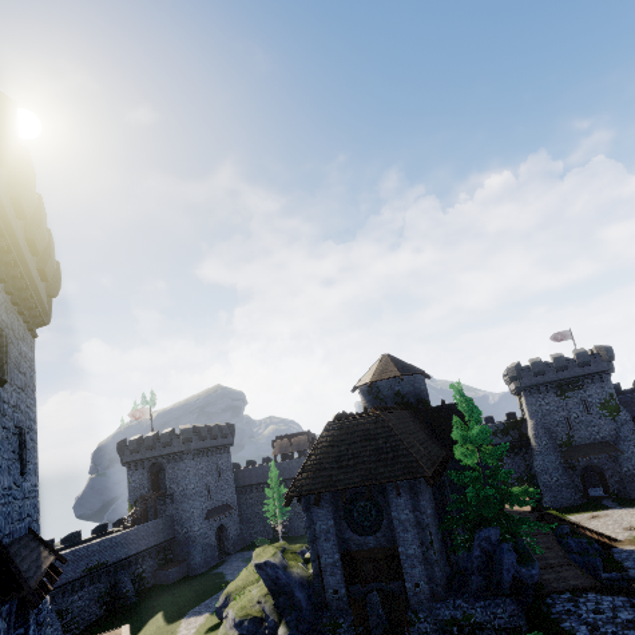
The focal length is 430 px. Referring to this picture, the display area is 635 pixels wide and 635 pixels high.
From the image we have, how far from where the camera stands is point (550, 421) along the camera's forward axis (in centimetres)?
4984

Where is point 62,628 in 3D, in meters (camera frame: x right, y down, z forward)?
(-22.58, 27.82, 37.78)

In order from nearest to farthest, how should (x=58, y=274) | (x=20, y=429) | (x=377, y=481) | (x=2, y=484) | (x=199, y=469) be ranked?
(x=2, y=484)
(x=20, y=429)
(x=377, y=481)
(x=58, y=274)
(x=199, y=469)

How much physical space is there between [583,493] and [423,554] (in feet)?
131

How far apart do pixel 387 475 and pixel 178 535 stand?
43441 mm

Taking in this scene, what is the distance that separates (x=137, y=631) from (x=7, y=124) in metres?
40.9

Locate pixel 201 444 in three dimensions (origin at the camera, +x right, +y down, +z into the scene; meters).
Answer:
(-15.09, 16.87, 56.19)

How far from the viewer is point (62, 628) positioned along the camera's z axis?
3778 cm

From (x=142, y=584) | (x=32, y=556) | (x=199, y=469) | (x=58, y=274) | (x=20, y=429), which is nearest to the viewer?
(x=32, y=556)

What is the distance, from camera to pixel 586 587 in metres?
17.4

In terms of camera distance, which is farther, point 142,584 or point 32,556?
point 142,584

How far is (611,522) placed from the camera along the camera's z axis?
123 ft

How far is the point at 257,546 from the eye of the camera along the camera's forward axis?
187 feet

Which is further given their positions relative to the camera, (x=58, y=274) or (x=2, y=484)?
(x=58, y=274)

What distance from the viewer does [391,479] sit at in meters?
19.0

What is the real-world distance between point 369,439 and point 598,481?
49.6 metres

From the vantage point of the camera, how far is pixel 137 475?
5611 cm

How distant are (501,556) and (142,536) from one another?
43.7 meters

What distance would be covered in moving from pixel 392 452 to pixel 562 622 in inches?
357

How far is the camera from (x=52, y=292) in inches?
792

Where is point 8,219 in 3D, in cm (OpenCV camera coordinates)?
(-865, -269, 1265)

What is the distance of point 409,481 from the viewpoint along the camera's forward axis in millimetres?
19117

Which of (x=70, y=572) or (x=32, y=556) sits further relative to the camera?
(x=70, y=572)
